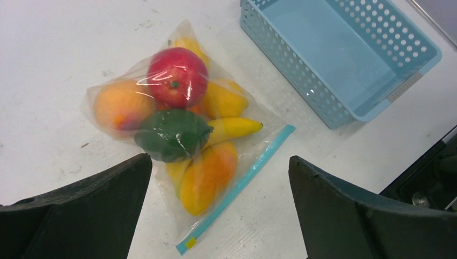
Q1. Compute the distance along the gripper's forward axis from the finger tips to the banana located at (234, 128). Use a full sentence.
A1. Measured along the approach axis, the fingertips are short of the banana located at (234, 128) by 0.140m.

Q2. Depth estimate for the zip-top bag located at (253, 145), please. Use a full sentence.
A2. In camera coordinates, the zip-top bag located at (253, 145) has a depth of 0.398m.

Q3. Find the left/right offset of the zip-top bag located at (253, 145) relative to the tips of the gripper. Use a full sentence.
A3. The side-to-side move that centers the gripper on the zip-top bag located at (253, 145) is 0.048m to the right.

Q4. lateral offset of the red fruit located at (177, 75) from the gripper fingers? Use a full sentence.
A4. Centering the tool tip on the red fruit located at (177, 75) calls for a sideways translation of 0.054m to the left.

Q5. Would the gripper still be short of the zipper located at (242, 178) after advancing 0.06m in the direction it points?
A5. Yes.

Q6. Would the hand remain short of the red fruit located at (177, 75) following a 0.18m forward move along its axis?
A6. No.

